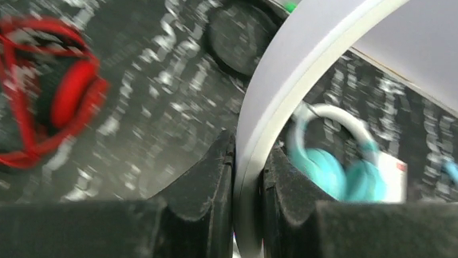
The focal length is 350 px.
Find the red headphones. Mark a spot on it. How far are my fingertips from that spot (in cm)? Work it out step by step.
Where the fingertips would meet: pixel (247, 142), depth ≈ 14.9 cm
Red headphones: pixel (69, 89), depth ≈ 37.8 cm
Forward = object depth - fingertip depth = 37.8 - 14.9 = 22.9 cm
Right of the fingertips ≈ -20.0 cm
Down from the fingertips ≈ -3.1 cm
Distance = √(forward² + right² + down²) = √(22.9² + (-20.0)² + (-3.1)²) = 30.6 cm
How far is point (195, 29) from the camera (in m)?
0.580
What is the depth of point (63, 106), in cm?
37.9
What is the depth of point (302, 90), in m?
0.090
